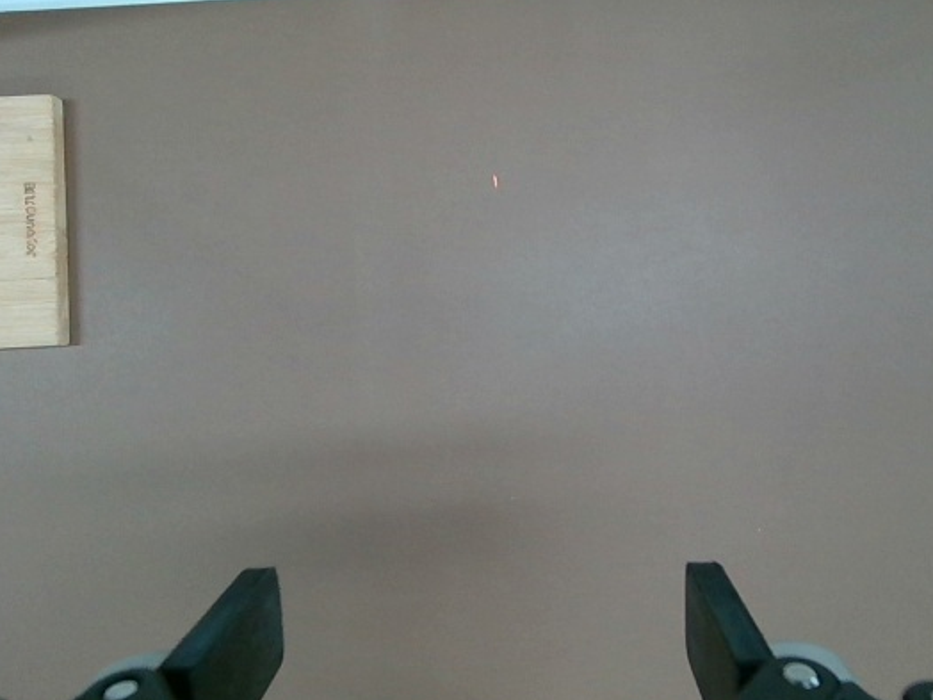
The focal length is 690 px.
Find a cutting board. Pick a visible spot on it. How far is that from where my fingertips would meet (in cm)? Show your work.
Where the fingertips would meet: at (484, 578), depth ≈ 16.4 cm
Cutting board: at (9, 218), depth ≈ 64.1 cm
Ahead = object depth - fingertip depth = 64.1 - 16.4 = 47.7 cm
Right of the fingertips ≈ -47.7 cm
Down from the fingertips ≈ -16.2 cm
Total distance = √(ahead² + right² + down²) = √(47.7² + (-47.7)² + (-16.2)²) = 69.4 cm
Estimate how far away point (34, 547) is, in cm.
65.1
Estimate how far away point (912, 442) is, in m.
0.647
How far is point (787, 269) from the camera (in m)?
0.653
